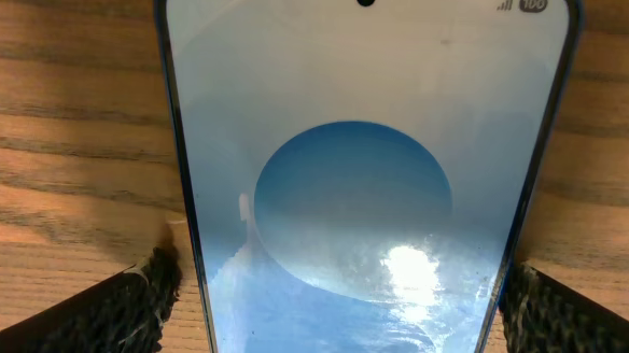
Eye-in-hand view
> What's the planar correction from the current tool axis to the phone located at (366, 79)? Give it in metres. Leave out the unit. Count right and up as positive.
0.006, 0.057
